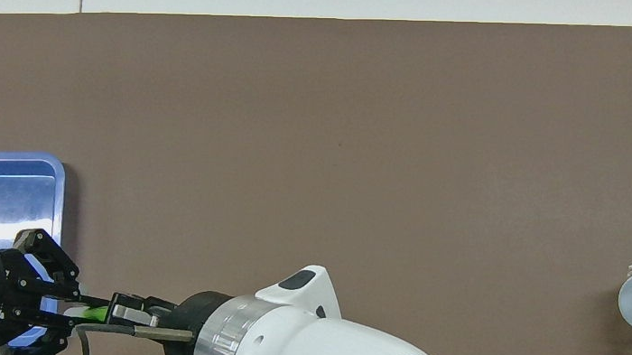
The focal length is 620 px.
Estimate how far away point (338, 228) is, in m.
0.890
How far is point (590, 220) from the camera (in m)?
0.896
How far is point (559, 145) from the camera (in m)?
0.916
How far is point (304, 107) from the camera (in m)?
0.919
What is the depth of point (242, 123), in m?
0.912
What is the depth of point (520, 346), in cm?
86.5
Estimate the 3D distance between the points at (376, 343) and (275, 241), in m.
0.539
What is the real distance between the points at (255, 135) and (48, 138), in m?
0.299
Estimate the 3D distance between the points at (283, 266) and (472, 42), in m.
0.443
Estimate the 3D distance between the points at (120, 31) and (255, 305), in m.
0.669
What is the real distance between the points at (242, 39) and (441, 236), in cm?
41.9
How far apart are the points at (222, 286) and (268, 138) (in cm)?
22.8
